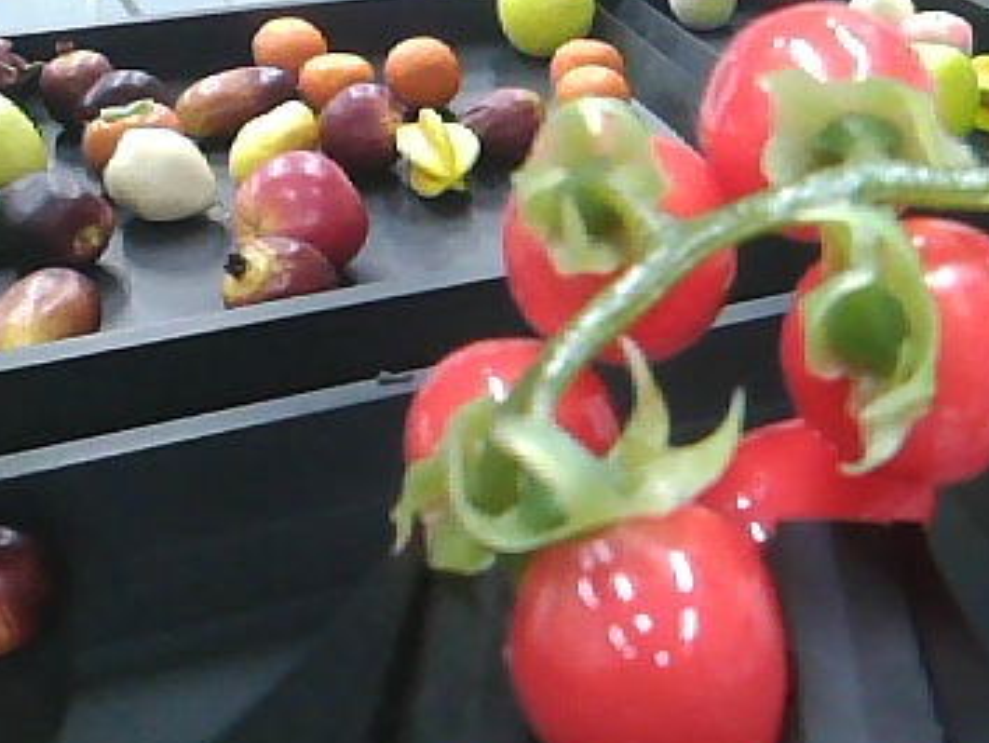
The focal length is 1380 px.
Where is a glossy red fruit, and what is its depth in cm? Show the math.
Position in the image: (646, 652)
Edge pixels: (536, 732), (787, 675)
Size in pixels = √((787 - 536)² + (732 - 675)²) = 257 px
True size ≈ 1.7 cm
Distance from the camera = focal length · true size / size in pixels = 1380 · 1.7 / 257 = 9.1 cm
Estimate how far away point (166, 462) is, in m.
0.78
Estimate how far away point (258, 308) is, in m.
0.91
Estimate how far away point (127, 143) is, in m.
1.16
